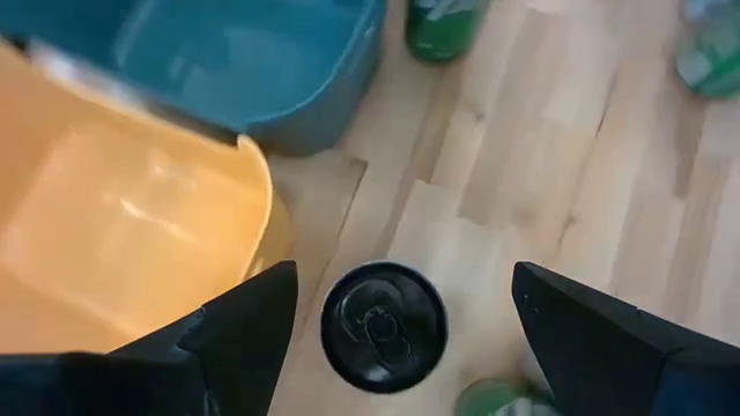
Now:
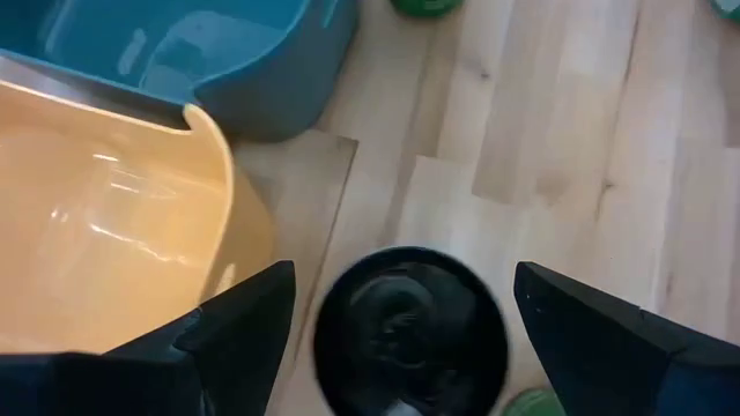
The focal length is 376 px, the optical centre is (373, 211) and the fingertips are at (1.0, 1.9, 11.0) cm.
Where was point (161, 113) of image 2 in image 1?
[214, 133]
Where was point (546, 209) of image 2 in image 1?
[518, 234]
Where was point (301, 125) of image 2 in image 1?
[321, 146]
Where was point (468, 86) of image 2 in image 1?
[465, 124]
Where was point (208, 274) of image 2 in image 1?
[248, 265]
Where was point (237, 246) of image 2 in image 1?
[268, 244]
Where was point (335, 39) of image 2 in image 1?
[358, 80]
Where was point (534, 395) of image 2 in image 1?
[491, 383]
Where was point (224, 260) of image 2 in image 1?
[258, 255]
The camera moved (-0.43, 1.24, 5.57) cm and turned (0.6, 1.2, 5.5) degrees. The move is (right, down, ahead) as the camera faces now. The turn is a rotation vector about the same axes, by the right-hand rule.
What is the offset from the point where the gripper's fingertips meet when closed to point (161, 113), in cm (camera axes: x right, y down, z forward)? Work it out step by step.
Same point in image 1: (214, 133)
Lens distortion: small
With the camera's turn undone = (214, 133) rotated by (-0.6, -1.2, -5.5) degrees = (198, 152)
Parallax in y = 152 - 113 = 39 px
Pixels from centre = 152 - 211 = -59 px
Depth = (focal length * move down - pixels from centre * move ahead) / parallax = (376 * 1.24 - (-59) * 5.57) / 39 = (466.24 - (-328.63)) / 39 = 794.87 / 39 = 20.4 cm
Right of the camera = (x - centre x) * depth / focal length = (161 - 373) * 20.4 / 376 = -11.5 cm
Down from the camera = (y - centre y) * depth / focal length = (113 - 211) * 20.4 / 376 = -5.3 cm
Offset = (right, down, depth) - fingertips = (-11.5, -5.3, 20.4) - (1.0, 1.9, 11.0) = (-12.5, -7.2, 9.4) cm
Between the fingers? no
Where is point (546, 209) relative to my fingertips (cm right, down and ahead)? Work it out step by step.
Same point in image 1: (518, 234)
Lens distortion: small
With the camera's turn undone = (518, 234) rotated by (-0.6, -1.2, -5.5) degrees = (511, 224)
Parallax in x = 511 - 546 = -35 px
Pixels from centre = 511 - 373 = 138 px
Depth = (focal length * move right - pixels from centre * move ahead) / parallax = (376 * (-0.43) - 138 * 5.57) / (-35) = (-161.68 - 768.66) / (-35) = -930.34 / (-35) = 26.6 cm
Right of the camera = (x - centre x) * depth / focal length = (546 - 373) * 26.6 / 376 = 12.2 cm
Down from the camera = (y - centre y) * depth / focal length = (209 - 211) * 26.6 / 376 = -0.1 cm
Offset = (right, down, depth) - fingertips = (12.2, -0.1, 26.6) - (1.0, 1.9, 11.0) = (11.2, -2.0, 15.6) cm
Between the fingers? no
